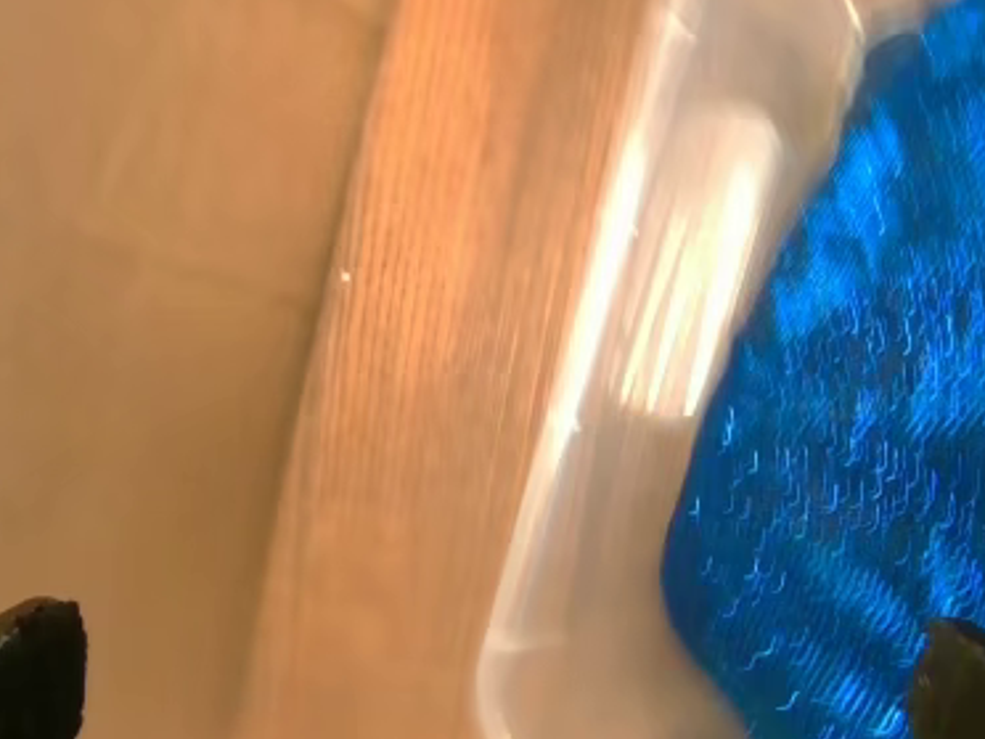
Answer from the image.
Between the container at (793,1) and the glittery blue cloth at (957,443), the closer to the fingers is the glittery blue cloth.
